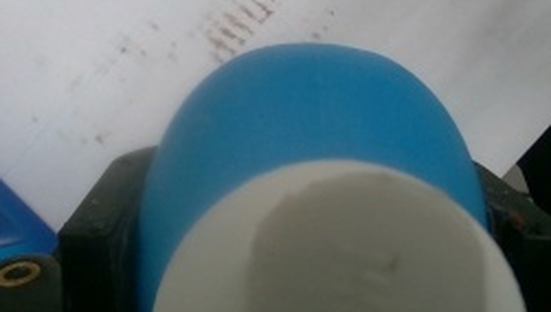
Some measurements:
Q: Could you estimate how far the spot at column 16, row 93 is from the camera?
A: 386mm.
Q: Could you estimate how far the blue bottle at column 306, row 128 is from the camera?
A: 67mm.
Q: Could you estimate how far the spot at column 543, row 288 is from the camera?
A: 76mm.
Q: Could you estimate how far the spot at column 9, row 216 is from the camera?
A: 345mm.
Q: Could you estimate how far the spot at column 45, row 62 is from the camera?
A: 386mm.
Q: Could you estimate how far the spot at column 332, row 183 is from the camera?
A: 59mm.
